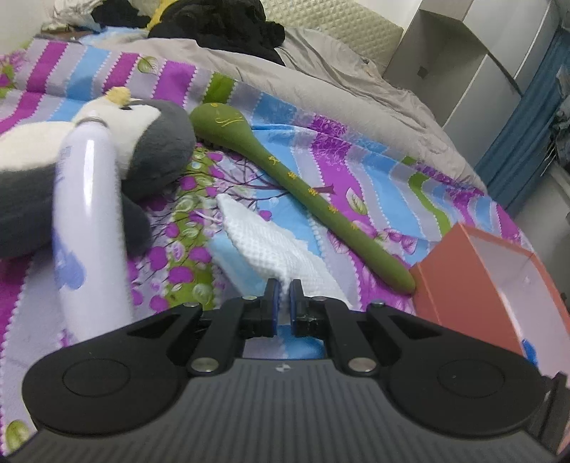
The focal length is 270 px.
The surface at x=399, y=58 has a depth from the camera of 1655 mm.
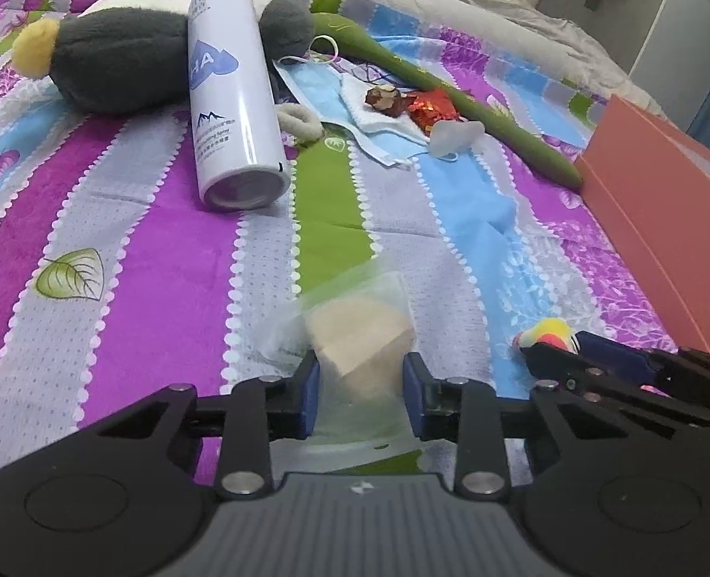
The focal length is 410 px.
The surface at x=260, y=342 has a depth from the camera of 193 mm.
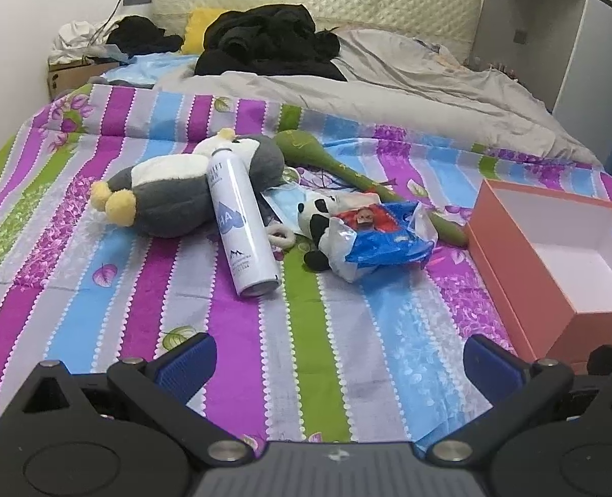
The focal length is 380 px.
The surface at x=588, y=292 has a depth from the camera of 544 mm.
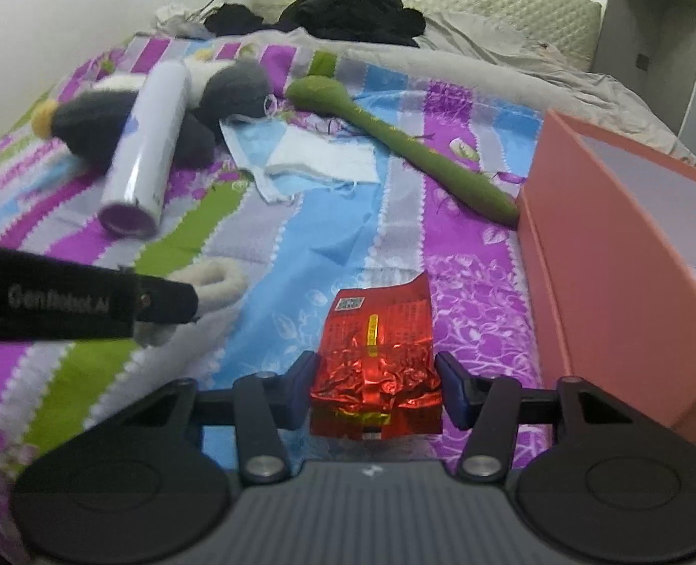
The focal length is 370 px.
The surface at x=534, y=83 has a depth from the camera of 585 mm.
